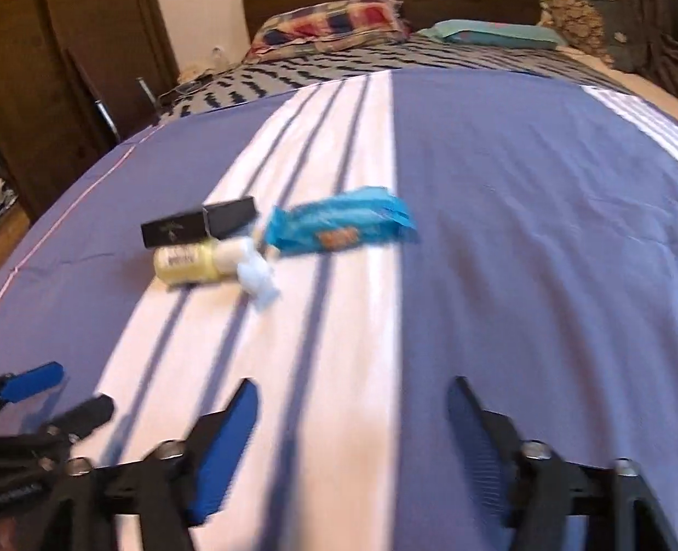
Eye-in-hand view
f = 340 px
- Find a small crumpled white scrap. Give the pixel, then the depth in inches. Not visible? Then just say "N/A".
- (257,278), 7.9 in
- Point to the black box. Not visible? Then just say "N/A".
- (197,221)
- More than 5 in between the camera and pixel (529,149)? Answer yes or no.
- Yes.
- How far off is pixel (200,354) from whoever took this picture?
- 7.5 in.
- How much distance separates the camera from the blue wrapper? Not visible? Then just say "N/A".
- 8.6 in.
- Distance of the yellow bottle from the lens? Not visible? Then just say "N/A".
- 8.8 in.
